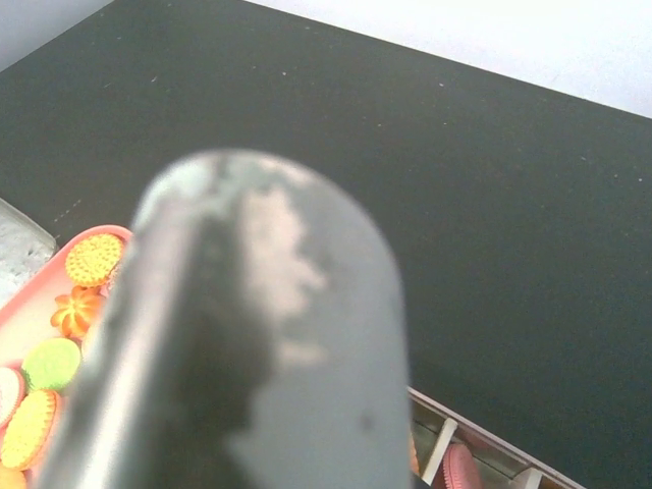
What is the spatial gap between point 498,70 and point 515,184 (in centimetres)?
18.4

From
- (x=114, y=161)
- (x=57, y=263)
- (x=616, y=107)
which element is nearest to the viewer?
(x=57, y=263)

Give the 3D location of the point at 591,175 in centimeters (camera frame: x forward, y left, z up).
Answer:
(40.2, -23.5, 6.1)

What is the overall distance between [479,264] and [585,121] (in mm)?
211

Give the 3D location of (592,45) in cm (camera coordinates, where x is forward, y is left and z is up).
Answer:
(44.1, -26.0, 19.5)

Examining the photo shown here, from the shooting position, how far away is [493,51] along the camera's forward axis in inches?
19.56

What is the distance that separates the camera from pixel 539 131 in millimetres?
436

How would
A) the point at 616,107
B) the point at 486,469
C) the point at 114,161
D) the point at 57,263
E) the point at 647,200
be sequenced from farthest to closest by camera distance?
the point at 616,107
the point at 114,161
the point at 647,200
the point at 57,263
the point at 486,469

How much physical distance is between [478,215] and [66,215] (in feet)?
1.203

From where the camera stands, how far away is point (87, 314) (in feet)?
1.056

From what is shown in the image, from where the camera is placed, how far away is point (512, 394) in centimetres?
29.5

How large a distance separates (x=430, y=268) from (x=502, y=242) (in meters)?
0.065

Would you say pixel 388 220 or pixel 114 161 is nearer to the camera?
pixel 388 220

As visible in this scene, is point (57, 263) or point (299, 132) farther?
point (299, 132)

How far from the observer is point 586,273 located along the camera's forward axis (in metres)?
0.346

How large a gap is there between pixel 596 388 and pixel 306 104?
359 millimetres

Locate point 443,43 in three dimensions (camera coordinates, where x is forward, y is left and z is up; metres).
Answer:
(0.520, -0.136, 0.235)

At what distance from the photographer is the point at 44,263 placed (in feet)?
1.176

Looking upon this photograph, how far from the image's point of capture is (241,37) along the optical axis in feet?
1.804

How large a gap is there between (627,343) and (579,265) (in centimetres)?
6.5

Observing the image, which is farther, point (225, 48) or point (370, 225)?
point (225, 48)

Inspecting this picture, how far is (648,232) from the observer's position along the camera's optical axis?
36.6cm

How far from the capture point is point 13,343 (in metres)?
0.318
